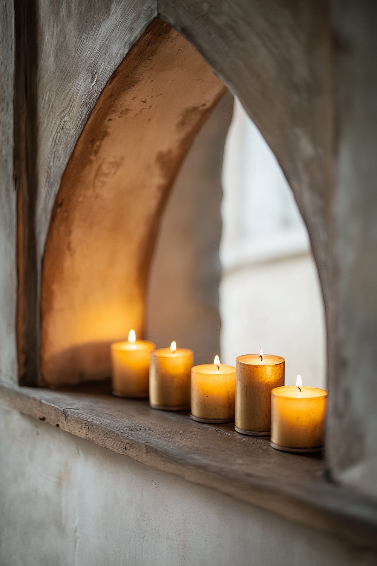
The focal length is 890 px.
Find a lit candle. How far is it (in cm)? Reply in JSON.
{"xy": [256, 391], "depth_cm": 90.9}
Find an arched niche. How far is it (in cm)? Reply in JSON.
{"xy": [140, 194], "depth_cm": 106.1}
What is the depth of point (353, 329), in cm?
76.1
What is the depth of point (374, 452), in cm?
75.8
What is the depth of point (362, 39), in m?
0.741
